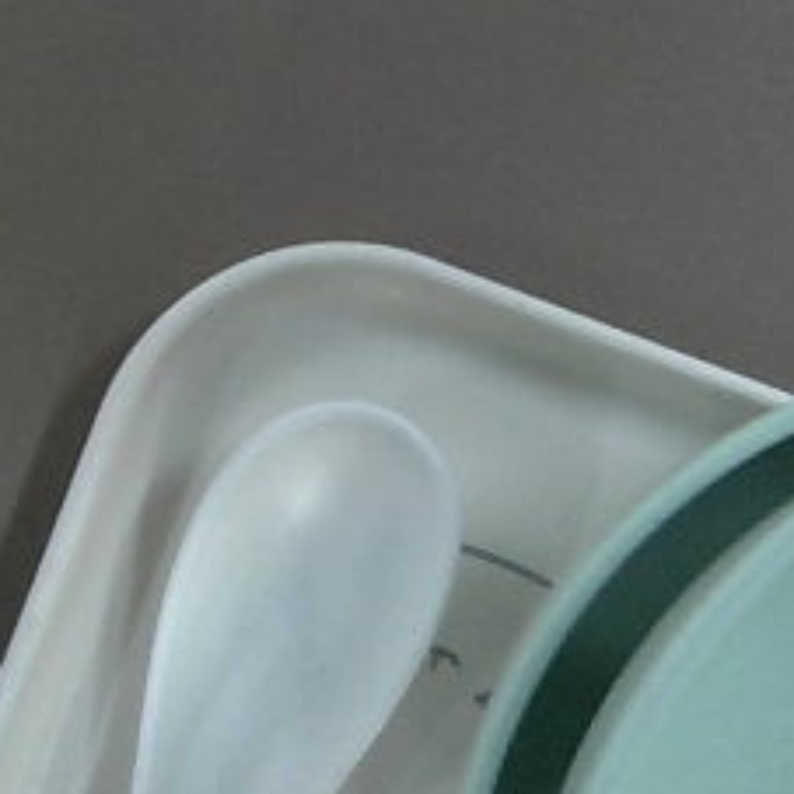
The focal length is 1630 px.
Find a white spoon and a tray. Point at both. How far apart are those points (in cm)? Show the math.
White spoon: at (313, 571), depth ≈ 21.8 cm
Tray: at (561, 417), depth ≈ 23.5 cm
Offset in the image plane ≈ 3.9 cm
Depth offset = 23.5 − 21.8 = 1.7 cm
Distance = √(offset in the image plane² + depth offset²) = √(3.9² + 1.7²) = 4.3 cm
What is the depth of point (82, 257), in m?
0.233
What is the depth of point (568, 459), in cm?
23.6
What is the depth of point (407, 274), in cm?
22.6
